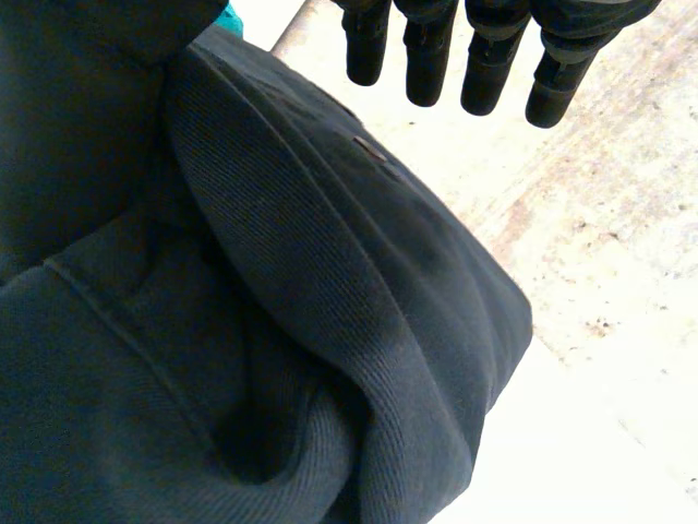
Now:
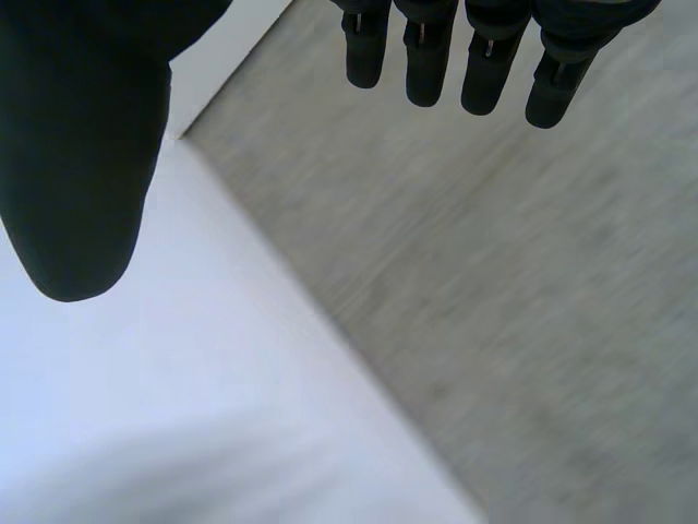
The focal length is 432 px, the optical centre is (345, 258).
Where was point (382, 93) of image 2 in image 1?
out of view
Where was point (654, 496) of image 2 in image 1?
out of view
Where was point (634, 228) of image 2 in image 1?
out of view
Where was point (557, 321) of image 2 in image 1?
out of view
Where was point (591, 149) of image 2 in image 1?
out of view
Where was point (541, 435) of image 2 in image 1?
out of view
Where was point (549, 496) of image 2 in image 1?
out of view
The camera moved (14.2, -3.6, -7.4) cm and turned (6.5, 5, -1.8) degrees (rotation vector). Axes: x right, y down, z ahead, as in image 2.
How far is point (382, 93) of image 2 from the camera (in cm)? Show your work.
Same point in image 1: out of view, so can't triangulate
Depth by eye ≈ 78.9 cm
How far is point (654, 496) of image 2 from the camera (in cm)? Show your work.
Same point in image 1: out of view, so can't triangulate
Depth by eye ≈ 51.6 cm
